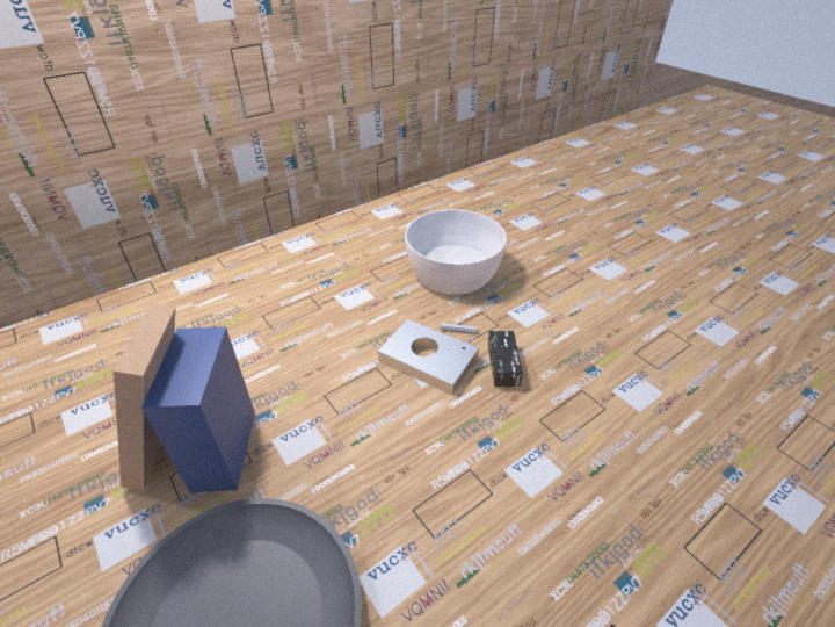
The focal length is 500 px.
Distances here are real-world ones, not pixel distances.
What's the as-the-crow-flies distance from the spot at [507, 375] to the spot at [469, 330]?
Around 8.8 cm
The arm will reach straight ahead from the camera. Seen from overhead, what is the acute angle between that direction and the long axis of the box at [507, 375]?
Around 0°
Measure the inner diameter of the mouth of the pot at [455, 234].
Around 12.5 cm
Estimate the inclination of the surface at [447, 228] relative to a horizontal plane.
Around 78°
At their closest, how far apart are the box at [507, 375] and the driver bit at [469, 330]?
Around 2.0 cm
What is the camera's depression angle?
Around 41°
